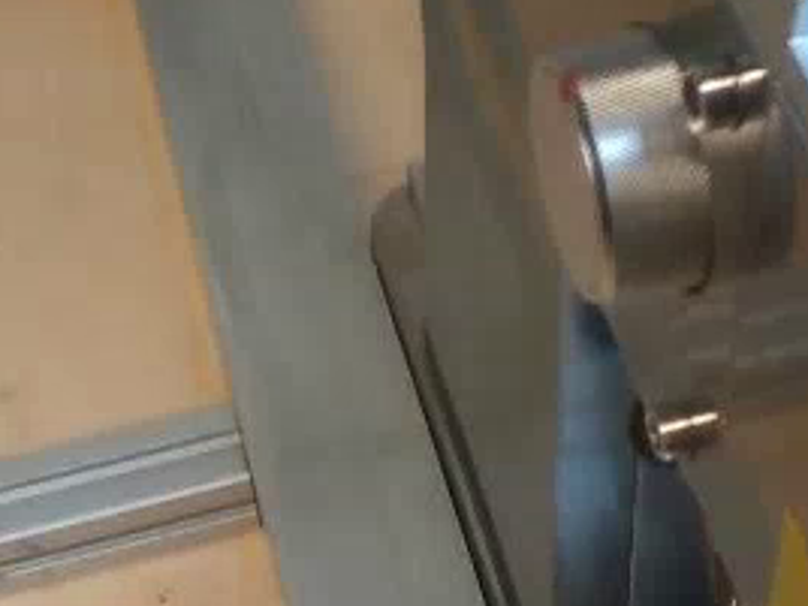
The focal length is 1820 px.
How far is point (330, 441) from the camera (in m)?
0.51
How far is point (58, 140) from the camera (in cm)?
67.1
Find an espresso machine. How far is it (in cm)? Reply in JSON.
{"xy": [791, 275], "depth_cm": 21.9}
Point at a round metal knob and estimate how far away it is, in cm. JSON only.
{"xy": [616, 149], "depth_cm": 23.6}
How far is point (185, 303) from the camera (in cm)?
61.9
